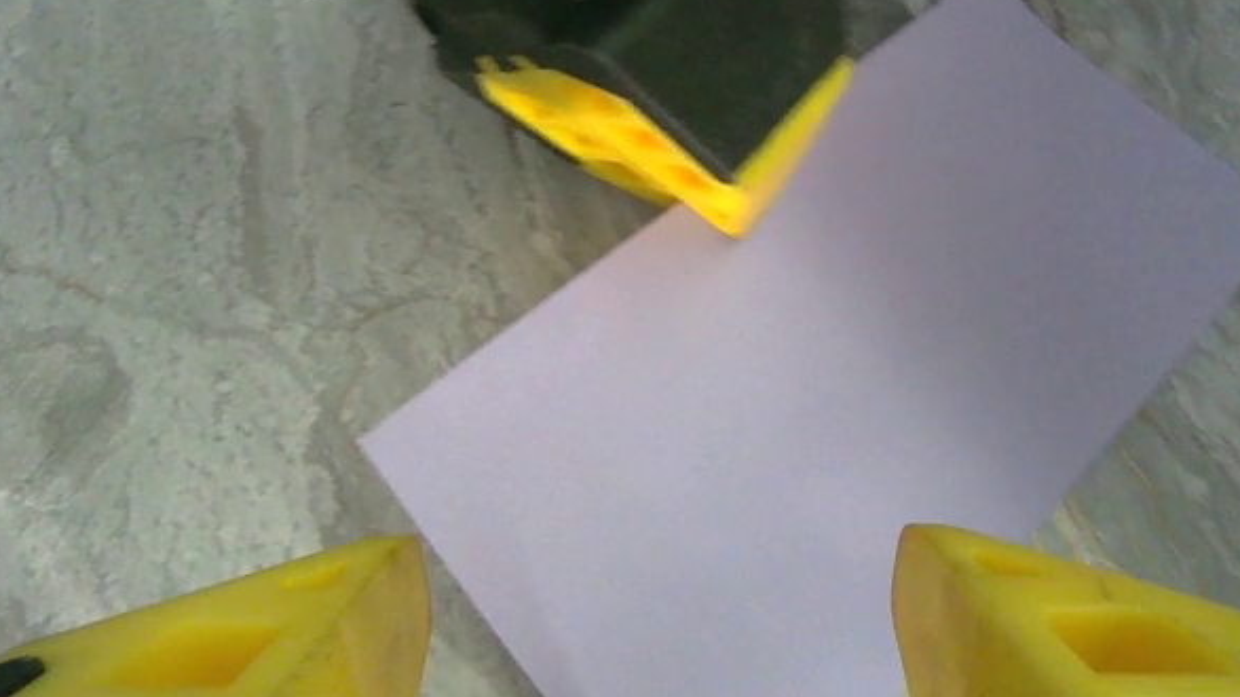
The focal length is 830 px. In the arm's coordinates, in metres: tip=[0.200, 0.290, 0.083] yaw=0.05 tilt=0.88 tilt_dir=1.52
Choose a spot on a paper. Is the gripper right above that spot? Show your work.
Paper: pixel (666, 480)
Going straight down, the gripper lands at: (620, 598)
Gap right in the image ~ 0.008 m
Gap up in the image ~ 0.021 m
Image right, in the arm's axes = (cos(yaw), sin(yaw)) = (cos(0.05), sin(0.05)) = (0.999, 0.050)
Image up, in the arm's axes = (-sin(yaw), cos(yaw)) = (-0.050, 0.999)
Move = gap right * image right + gap up * image up = 0.008 * (0.999, 0.050) + 0.021 * (-0.050, 0.999) = (0.007, 0.021) m
New position = tip + move = (0.200, 0.290) + (0.007, 0.021) = (0.207, 0.311) m
Distance to move = sqrt(0.007**2 + 0.021**2) = 0.022 m
Lined up (within 0.02 m)? 0.022 >= 0.02, so no
